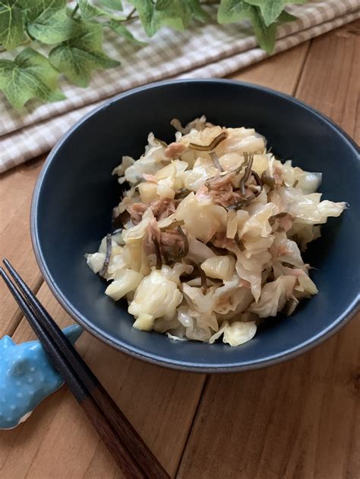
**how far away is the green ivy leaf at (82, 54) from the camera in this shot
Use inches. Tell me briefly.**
The depth of the green ivy leaf at (82, 54) is 16.6in.

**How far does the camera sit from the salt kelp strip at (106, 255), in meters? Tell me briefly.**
From where the picture was taken, the salt kelp strip at (106, 255) is about 0.326m away.

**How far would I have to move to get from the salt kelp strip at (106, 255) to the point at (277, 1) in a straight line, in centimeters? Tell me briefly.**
The salt kelp strip at (106, 255) and the point at (277, 1) are 19.7cm apart.

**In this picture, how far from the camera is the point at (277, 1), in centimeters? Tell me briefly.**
The estimated depth of the point at (277, 1) from the camera is 42.6cm.

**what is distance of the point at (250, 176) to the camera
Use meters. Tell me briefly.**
The distance between the lens and the point at (250, 176) is 0.311m.

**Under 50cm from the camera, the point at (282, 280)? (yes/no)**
yes

